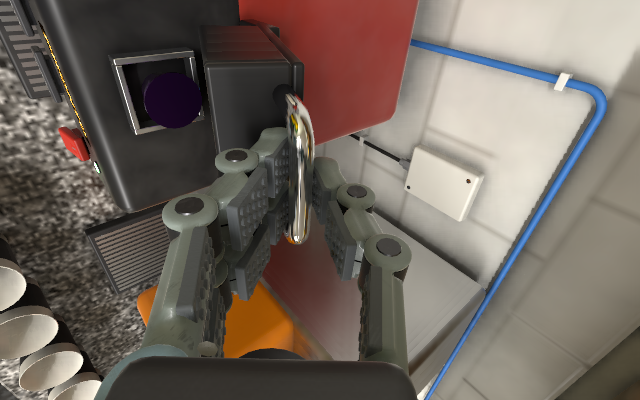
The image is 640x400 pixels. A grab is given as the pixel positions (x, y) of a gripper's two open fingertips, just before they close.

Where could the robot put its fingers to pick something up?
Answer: [[135, 124], [190, 59]]

